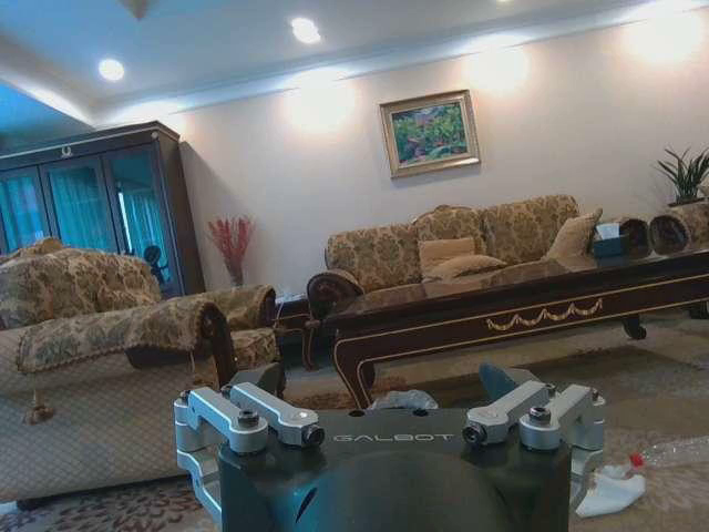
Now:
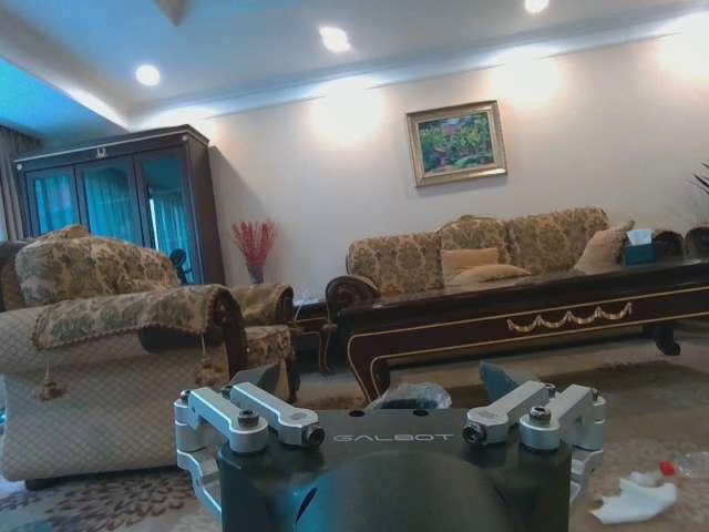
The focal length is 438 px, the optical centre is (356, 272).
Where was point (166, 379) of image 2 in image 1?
[157, 394]
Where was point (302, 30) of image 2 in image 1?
[272, 22]
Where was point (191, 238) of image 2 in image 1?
[166, 238]
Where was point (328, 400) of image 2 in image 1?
[316, 398]
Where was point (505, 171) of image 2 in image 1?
[479, 160]
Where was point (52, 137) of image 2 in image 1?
[11, 136]
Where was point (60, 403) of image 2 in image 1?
[49, 424]
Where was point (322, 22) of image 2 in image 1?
[292, 14]
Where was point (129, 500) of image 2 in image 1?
[126, 515]
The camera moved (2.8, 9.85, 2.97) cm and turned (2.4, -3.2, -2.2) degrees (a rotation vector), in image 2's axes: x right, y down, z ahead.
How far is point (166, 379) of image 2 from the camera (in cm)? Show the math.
In image 1: (157, 394)
Lens distortion: small
Corrected for the turn = (157, 394) rotated by (-2.4, 3.2, 2.2) degrees = (179, 404)
Disparity in y = 404 - 379 = 25 px
Pixels from centre = 404 - 272 = 132 px
Depth = (focal length * move down - pixels from centre * move ahead) / disparity = (438 * 9.85 - 132 * 2.97) / 25 = (4314.3 - 392.04) / 25 = 3922.26 / 25 = 156.9 cm
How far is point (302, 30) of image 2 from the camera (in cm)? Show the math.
In image 1: (272, 22)
Lens distortion: small
Corrected for the turn = (272, 22) rotated by (-2.4, 3.2, 2.2) degrees = (308, 45)
Disparity in y = 45 - 30 = 15 px
Pixels from centre = 45 - 272 = -227 px
Depth = (focal length * move down - pixels from centre * move ahead) / disparity = (438 * 9.85 - (-227) * 2.97) / 15 = (4314.3 - (-674.19)) / 15 = 4988.49 / 15 = 332.6 cm
